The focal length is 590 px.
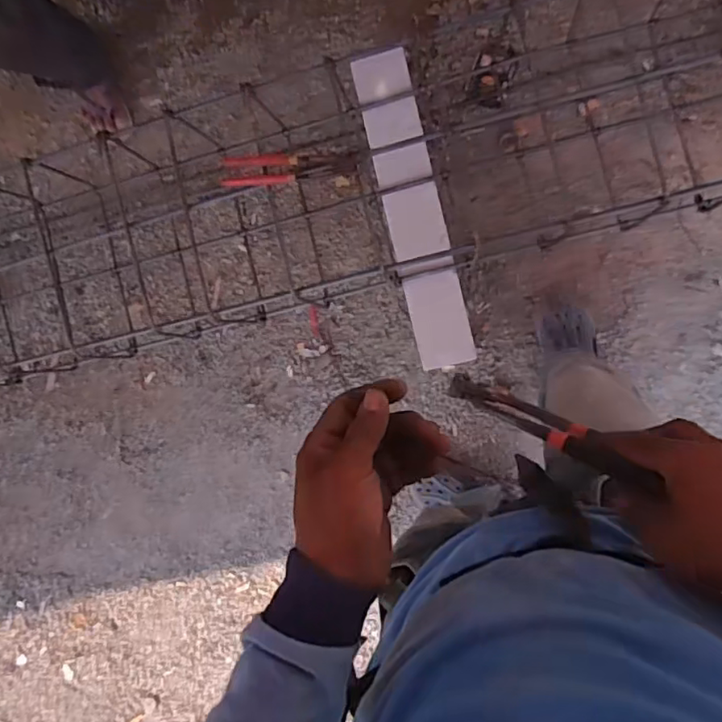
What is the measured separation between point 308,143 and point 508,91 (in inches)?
16.83

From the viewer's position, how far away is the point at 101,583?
1.34m

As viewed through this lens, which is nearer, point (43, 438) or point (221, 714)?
point (221, 714)

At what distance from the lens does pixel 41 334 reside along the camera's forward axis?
138.3 cm

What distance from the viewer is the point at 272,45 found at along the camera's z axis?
130.3cm

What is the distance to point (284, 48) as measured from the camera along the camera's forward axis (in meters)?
1.29

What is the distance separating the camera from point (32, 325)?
4.523 feet

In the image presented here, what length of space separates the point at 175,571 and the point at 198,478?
214mm

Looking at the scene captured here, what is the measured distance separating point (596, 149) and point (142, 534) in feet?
4.16

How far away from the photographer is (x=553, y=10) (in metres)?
1.21

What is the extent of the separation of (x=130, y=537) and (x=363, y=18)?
49.18 inches

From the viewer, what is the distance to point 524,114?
3.816ft

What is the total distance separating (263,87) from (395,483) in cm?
111.5

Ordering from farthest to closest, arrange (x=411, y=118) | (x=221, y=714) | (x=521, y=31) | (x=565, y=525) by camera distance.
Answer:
(x=521, y=31) → (x=411, y=118) → (x=565, y=525) → (x=221, y=714)

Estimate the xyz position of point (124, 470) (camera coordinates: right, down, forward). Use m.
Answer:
(-0.539, 0.249, 1.348)

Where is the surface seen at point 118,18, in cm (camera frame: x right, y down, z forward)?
(-55.2, -78.0, 134.9)

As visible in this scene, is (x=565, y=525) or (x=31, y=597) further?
(x=31, y=597)

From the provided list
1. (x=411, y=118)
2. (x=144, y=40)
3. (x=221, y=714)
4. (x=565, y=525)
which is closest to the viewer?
(x=221, y=714)

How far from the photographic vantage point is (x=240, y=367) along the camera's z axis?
1317mm

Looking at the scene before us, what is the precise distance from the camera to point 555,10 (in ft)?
3.97

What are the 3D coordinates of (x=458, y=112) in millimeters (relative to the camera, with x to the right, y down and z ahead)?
(203, -515, 1227)

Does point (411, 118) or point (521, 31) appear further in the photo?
point (521, 31)

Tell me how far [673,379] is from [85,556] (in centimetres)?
132.5
